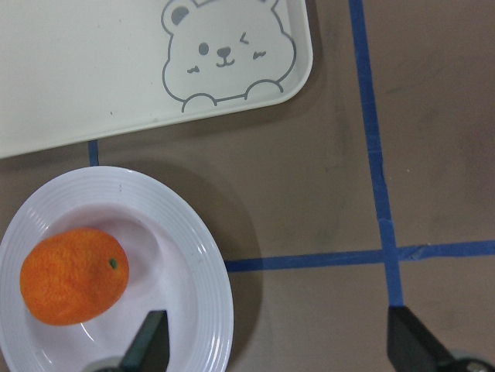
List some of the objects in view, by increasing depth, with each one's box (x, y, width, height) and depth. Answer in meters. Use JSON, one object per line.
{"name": "orange tangerine", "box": [20, 227, 109, 99], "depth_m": 0.256}
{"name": "white plate", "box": [0, 167, 234, 205], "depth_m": 0.290}
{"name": "white bear tray", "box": [0, 0, 312, 158], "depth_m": 0.333}

